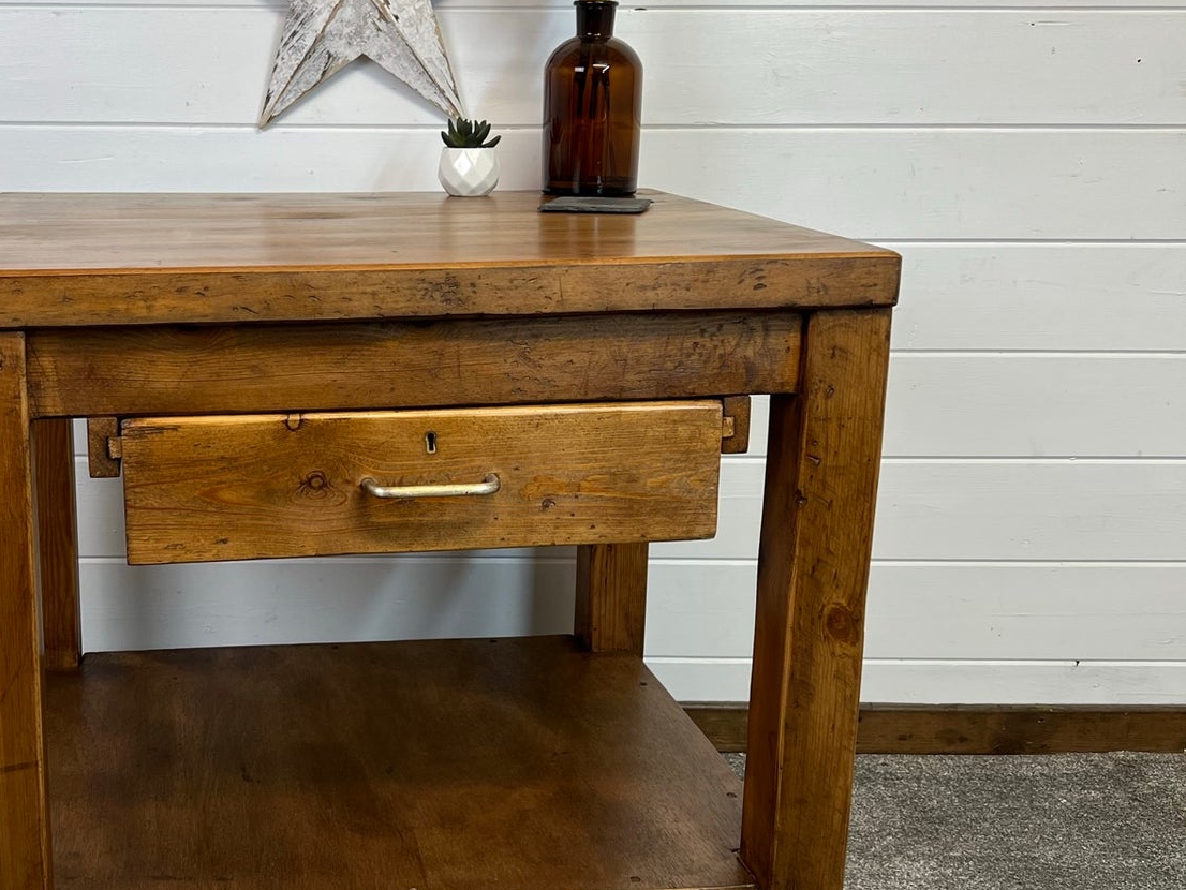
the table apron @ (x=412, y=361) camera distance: 1.66 metres
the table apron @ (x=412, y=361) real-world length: 0.65 metres
